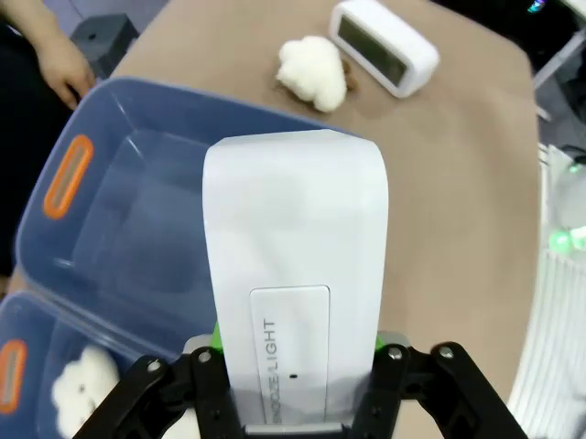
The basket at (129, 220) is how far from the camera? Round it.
about 0.31 m
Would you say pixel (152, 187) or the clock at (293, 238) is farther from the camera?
pixel (152, 187)
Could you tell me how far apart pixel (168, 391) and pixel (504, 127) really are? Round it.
about 0.49 m
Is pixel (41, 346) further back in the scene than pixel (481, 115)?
no
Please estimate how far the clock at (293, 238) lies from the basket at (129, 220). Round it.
about 0.29 m
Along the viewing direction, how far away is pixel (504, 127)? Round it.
about 0.39 m
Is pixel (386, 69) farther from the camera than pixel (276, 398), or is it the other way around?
pixel (386, 69)
